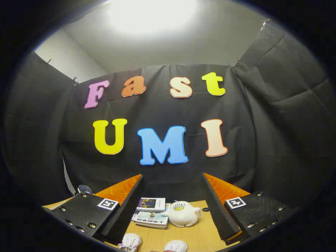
Tell me if the white plush duck at <183, 213> is nearer to the camera than 20 centimeters.
(a) No
(b) Yes
Answer: a
Looking from the camera, how much further away is the surface at <127, 50> than the surface at <257, 142>?
(a) 82.8 centimeters
(b) 148.1 centimeters
Answer: b
Say how far the white plush duck at <183, 213> is from the surface at <190, 163>.
(a) 44.0 centimeters
(b) 29.6 centimeters
Answer: a
